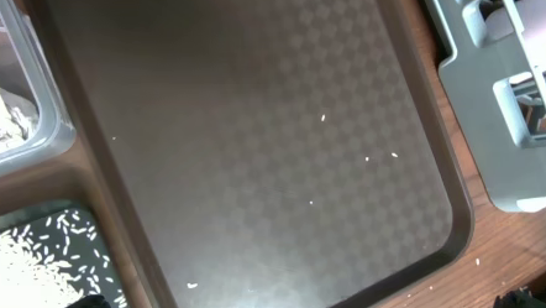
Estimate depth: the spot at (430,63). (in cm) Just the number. 39.6
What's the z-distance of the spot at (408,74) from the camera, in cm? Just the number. 38.5
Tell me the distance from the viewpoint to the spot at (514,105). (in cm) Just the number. 34.1
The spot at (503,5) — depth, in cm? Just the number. 33.1
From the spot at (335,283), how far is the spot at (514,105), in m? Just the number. 0.225
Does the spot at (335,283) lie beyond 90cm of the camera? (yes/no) no
